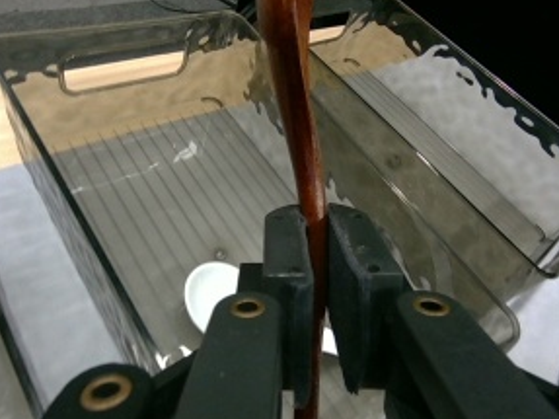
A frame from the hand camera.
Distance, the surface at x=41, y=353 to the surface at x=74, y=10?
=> Approx. 1457 mm.
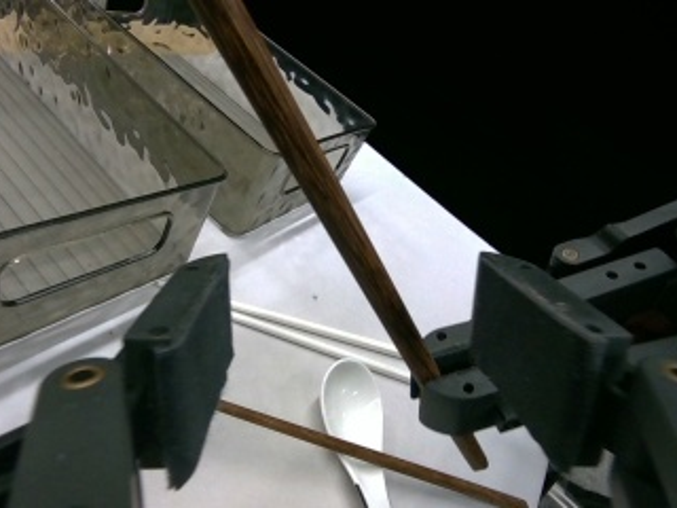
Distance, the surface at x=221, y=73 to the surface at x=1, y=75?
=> Approx. 196 mm.
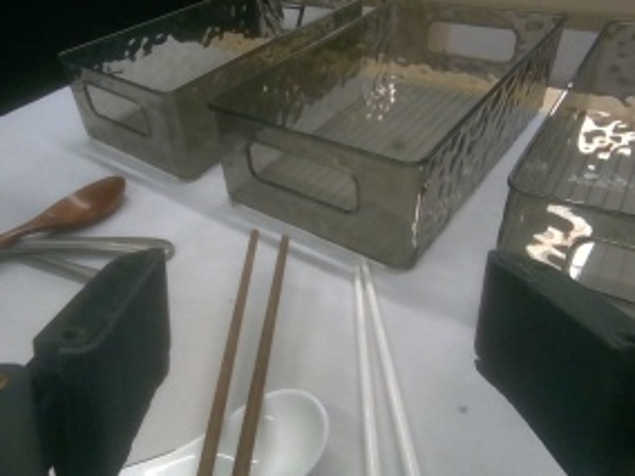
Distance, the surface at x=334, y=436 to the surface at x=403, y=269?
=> Approx. 114 mm.
